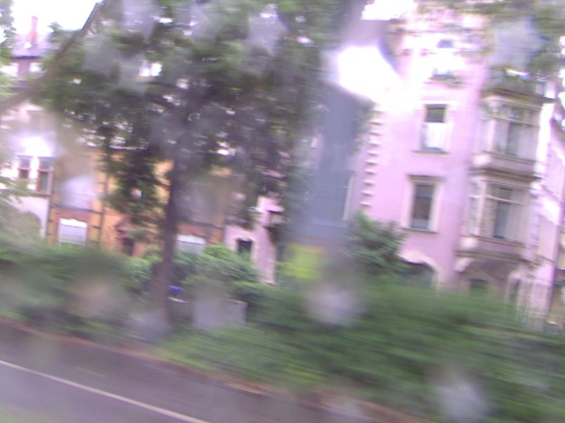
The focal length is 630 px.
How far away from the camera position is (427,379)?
6.30 metres

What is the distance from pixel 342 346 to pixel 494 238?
25.5 m

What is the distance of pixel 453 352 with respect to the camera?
19.8ft

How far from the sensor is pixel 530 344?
5.88 m

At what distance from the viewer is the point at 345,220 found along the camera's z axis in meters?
7.06

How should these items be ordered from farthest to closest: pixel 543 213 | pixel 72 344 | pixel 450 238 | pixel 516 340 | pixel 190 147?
pixel 543 213, pixel 450 238, pixel 190 147, pixel 72 344, pixel 516 340

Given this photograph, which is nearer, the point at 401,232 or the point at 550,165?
the point at 401,232

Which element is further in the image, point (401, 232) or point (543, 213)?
point (543, 213)

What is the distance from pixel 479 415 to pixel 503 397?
262 millimetres

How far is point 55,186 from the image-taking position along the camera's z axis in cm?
3738

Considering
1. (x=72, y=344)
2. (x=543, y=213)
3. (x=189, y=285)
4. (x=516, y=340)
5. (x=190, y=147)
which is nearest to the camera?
(x=516, y=340)

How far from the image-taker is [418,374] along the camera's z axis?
617cm

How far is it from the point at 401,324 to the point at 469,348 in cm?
60

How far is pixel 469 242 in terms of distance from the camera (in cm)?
3051

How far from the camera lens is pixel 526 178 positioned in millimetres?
30794

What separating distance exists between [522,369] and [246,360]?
8.25 feet

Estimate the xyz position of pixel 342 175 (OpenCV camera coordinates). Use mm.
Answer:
(620, -370, 7123)

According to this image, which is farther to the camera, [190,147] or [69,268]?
[190,147]

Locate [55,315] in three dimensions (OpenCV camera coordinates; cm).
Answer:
(-290, 129, 772)

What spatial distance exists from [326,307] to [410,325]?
0.87m

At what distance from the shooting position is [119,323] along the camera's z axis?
8343 millimetres

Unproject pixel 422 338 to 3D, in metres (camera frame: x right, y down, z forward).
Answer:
(1.26, 1.14, 6.13)

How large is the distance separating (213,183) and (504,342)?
66.4 feet
